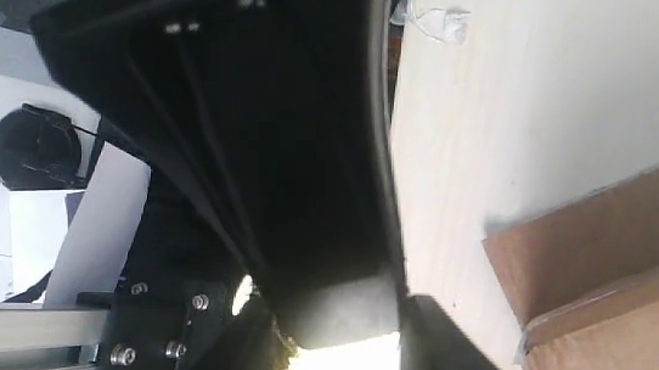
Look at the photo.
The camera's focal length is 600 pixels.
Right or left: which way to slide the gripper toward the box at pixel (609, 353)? Right
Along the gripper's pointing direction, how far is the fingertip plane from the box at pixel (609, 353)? 0.056 m
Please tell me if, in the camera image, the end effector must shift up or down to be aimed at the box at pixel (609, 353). Down
